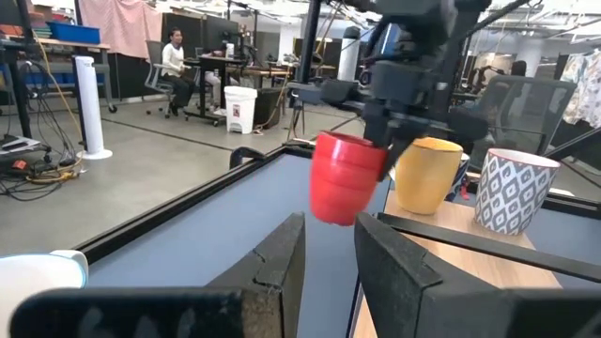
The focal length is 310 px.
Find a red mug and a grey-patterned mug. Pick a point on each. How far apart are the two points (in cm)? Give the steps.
Red mug: at (346, 178), depth ≈ 35.2 cm
Grey-patterned mug: at (512, 188), depth ≈ 39.6 cm
Gap across the image ≈ 22.5 cm
Depth gap = 39.6 − 35.2 = 4.4 cm
Straight-line distance = √(gap across the image² + depth gap²) = √(22.5² + 4.4²) = 22.9 cm
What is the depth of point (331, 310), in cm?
32.1
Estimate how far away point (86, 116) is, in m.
2.525
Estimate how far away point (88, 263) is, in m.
0.345
